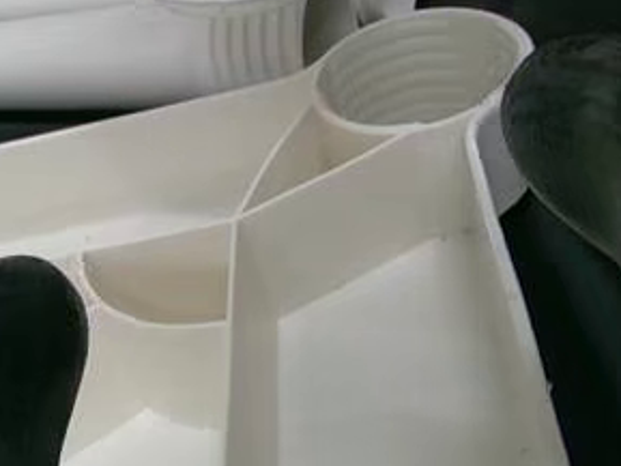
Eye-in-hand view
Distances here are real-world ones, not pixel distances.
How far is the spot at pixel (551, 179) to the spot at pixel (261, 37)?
0.184 m
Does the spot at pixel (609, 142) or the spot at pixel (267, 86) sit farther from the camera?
The spot at pixel (267, 86)
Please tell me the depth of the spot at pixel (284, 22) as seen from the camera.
0.261 m
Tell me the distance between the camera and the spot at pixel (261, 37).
0.265 m
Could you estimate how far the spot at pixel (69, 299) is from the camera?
0.100 m
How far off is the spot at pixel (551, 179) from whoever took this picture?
0.094 m
